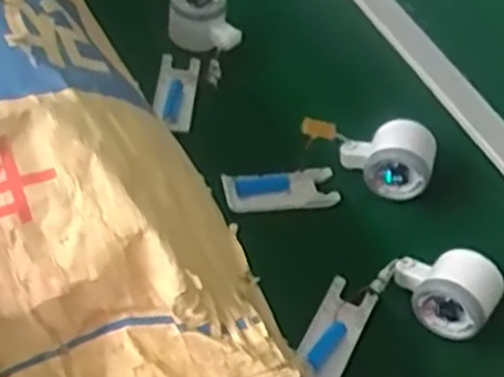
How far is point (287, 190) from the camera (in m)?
0.71
